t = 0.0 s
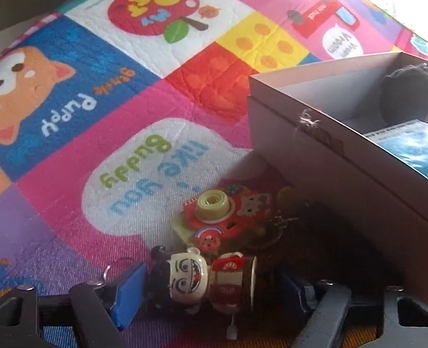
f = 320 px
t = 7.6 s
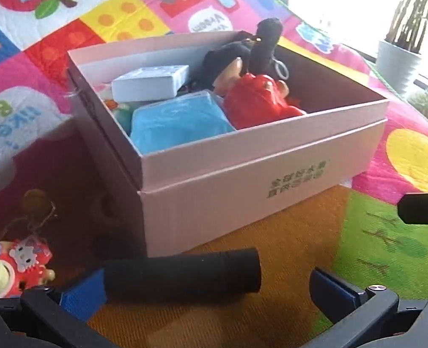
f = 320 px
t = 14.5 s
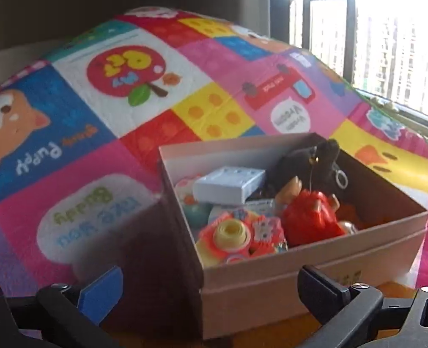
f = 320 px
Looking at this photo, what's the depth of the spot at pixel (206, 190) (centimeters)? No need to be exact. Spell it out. Twenty-eight centimetres
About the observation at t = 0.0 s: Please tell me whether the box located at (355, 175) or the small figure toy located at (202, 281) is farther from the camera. The box
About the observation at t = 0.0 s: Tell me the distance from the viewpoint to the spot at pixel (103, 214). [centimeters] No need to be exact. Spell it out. Twenty-three centimetres
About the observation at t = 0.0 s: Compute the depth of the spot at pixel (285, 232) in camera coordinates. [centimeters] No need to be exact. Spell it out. Nineteen centimetres
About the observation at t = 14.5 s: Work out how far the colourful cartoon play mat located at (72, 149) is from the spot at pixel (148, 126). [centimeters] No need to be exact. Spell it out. Eleven centimetres
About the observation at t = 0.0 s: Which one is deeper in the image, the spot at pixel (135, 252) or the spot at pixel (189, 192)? The spot at pixel (189, 192)
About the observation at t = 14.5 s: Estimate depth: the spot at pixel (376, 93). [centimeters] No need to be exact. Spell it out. Two hundred fifty-one centimetres
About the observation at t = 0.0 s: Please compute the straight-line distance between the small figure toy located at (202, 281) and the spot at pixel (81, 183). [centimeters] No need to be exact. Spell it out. Seventeen centimetres
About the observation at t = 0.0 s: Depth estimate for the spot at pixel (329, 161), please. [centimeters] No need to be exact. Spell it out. Seventeen centimetres
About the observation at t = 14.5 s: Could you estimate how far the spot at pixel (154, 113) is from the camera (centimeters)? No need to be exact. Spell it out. Forty-five centimetres
